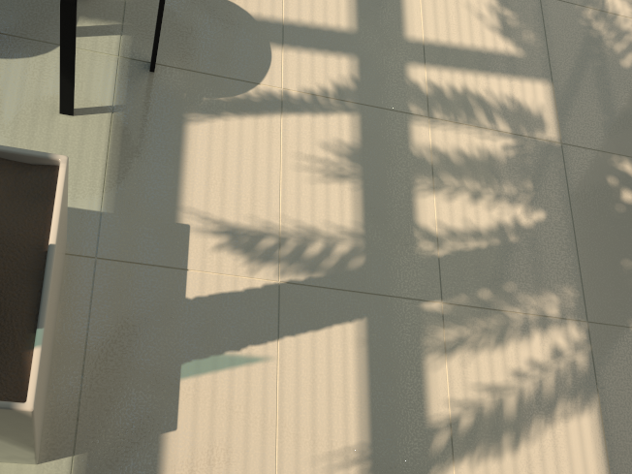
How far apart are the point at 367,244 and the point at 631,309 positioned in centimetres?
149

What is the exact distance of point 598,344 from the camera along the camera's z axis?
4269mm

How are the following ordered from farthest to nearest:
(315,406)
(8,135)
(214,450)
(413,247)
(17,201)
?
1. (413,247)
2. (8,135)
3. (315,406)
4. (214,450)
5. (17,201)

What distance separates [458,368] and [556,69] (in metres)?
2.18

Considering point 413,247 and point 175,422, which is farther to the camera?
point 413,247

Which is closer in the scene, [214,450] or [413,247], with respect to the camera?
[214,450]

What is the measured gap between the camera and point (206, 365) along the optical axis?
143 inches

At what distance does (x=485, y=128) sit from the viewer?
4.81 meters

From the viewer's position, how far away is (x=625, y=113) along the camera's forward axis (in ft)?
17.0

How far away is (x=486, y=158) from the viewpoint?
469cm

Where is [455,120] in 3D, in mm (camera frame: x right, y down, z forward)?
(770, -633, 4768)

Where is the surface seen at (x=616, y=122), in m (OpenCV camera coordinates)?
(1.79, -0.68, 5.13)

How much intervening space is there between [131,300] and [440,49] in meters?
2.41

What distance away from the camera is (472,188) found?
15.0ft

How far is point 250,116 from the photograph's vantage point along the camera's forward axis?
4.38m

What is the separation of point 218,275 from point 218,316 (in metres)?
0.20

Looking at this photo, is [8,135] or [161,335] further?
[8,135]

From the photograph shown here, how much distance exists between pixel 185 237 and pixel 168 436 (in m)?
0.96

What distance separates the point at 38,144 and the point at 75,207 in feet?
1.17

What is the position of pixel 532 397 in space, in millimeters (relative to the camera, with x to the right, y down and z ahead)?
(1050, 775, 3999)

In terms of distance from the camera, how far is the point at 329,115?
4531 millimetres

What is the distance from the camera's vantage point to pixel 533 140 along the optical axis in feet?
16.0

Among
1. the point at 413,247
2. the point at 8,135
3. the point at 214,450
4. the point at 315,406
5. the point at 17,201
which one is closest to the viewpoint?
the point at 17,201
